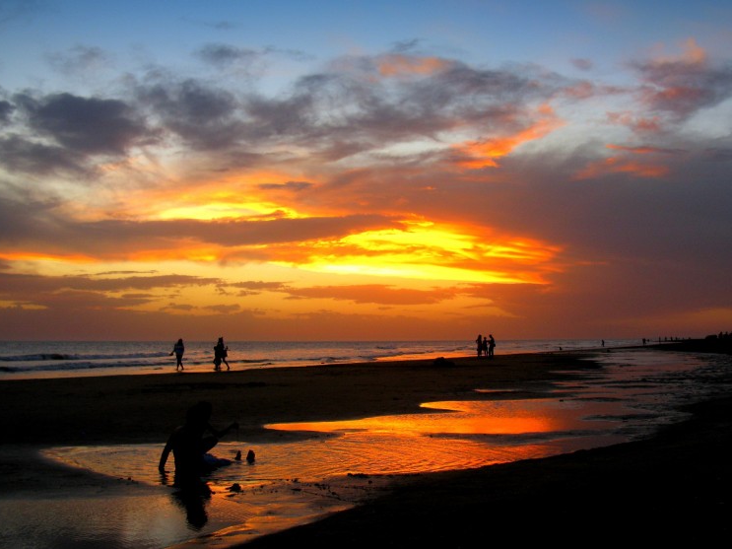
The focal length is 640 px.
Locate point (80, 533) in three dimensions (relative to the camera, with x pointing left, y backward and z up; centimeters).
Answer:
(357, -795, -324)

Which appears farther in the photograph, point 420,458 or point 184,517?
point 420,458

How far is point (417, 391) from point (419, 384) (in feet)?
14.0

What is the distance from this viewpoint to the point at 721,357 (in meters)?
63.1

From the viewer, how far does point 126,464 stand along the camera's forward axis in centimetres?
1258

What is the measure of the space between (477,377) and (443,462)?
27.8 m

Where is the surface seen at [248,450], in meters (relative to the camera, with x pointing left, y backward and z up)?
(2.51, -13.64, -3.79)

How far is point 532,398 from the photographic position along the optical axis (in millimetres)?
25899

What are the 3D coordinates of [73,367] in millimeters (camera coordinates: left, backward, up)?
(26239, -57112, -8322)

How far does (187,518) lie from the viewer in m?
8.58

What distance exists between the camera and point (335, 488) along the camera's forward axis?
10.3m

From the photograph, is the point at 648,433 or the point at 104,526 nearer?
the point at 104,526

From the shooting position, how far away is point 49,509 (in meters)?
9.14

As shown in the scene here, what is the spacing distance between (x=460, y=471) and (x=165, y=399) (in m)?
16.6

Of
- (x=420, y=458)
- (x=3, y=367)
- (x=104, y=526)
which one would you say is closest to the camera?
(x=104, y=526)

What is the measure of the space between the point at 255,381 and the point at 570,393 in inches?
639

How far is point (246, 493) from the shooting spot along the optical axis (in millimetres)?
10049

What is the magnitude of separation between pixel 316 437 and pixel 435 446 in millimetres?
3314

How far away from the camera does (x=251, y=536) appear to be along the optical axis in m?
7.63

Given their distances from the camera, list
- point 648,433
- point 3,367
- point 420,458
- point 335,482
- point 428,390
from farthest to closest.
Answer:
point 3,367, point 428,390, point 648,433, point 420,458, point 335,482

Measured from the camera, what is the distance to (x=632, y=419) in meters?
18.3

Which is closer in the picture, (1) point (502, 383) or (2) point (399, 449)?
(2) point (399, 449)

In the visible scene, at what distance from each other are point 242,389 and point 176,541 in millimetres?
22084
